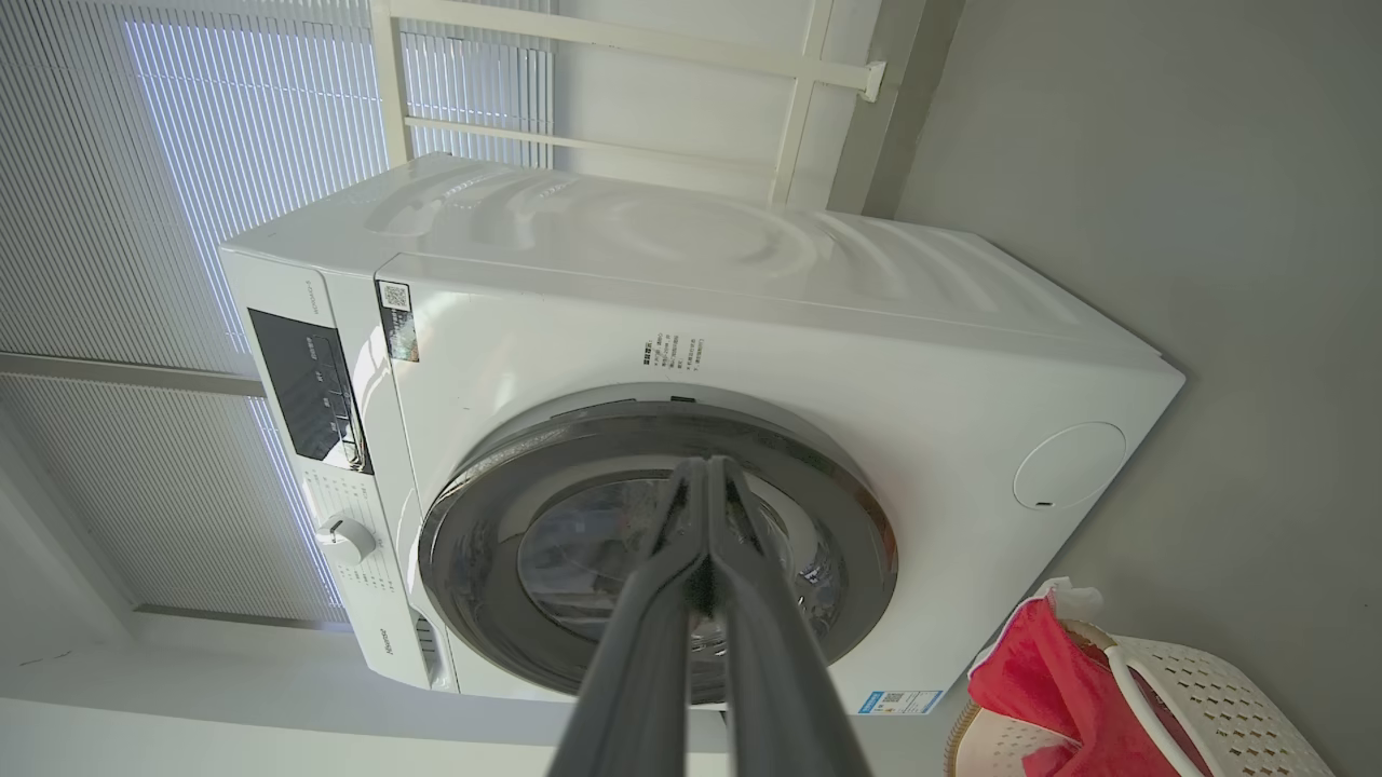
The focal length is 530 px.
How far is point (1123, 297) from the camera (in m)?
0.506
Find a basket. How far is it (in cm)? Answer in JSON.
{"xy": [1240, 719], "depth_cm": 29.9}
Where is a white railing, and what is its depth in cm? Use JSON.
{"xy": [803, 66], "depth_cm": 96.4}
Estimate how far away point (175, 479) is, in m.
1.473
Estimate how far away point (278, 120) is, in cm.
104.0
